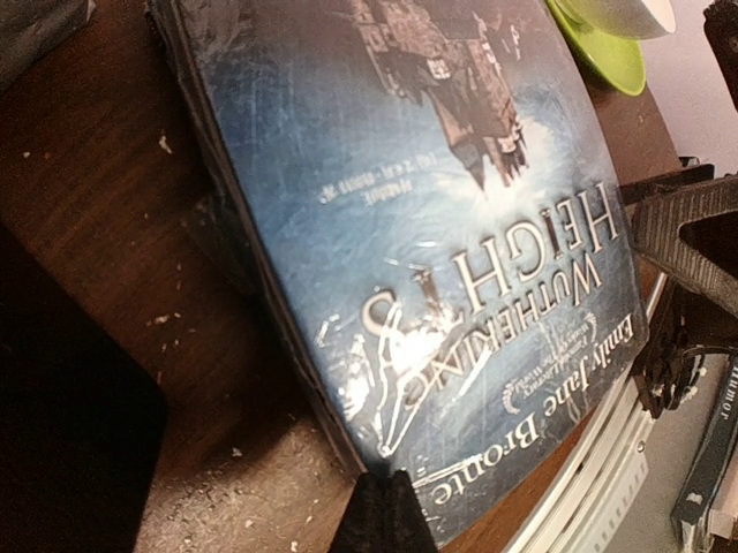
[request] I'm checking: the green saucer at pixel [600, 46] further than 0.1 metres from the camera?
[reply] yep
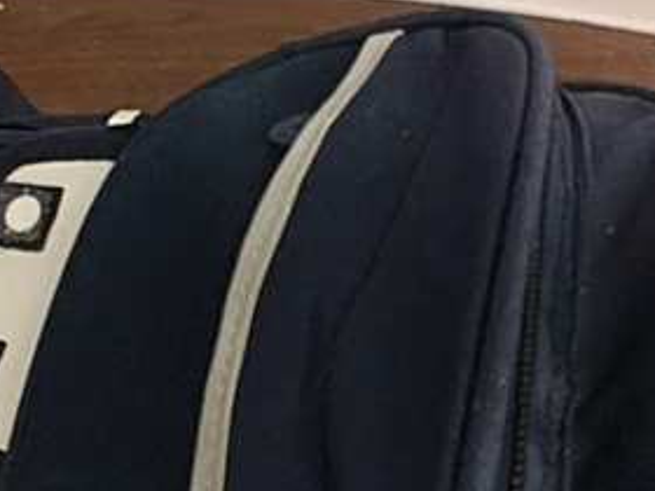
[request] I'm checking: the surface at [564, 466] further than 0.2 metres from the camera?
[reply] nope
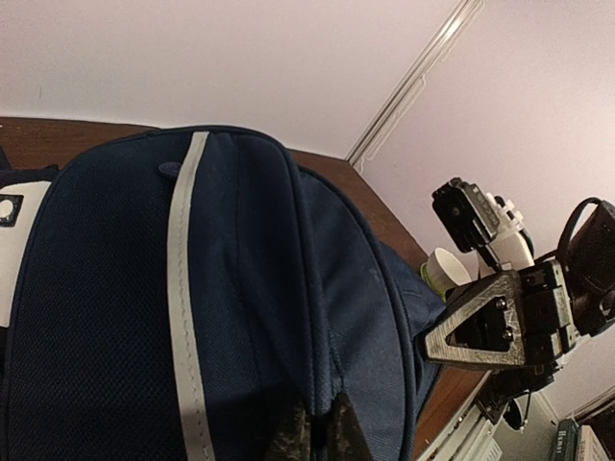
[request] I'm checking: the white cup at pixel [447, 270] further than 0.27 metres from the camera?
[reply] yep
